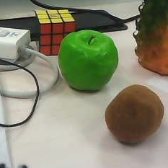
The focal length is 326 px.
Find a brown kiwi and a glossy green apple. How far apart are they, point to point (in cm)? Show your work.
Brown kiwi: pixel (133, 113), depth ≈ 32.4 cm
Glossy green apple: pixel (87, 59), depth ≈ 39.8 cm
Offset across the image ≈ 6.0 cm
Depth offset = 39.8 − 32.4 = 7.4 cm
Total distance = √(offset across the image² + depth offset²) = √(6.0² + 7.4²) = 9.5 cm
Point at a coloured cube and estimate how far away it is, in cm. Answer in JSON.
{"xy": [55, 32], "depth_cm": 50.6}
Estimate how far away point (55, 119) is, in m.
0.38
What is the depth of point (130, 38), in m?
0.58
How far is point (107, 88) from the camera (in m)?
0.44
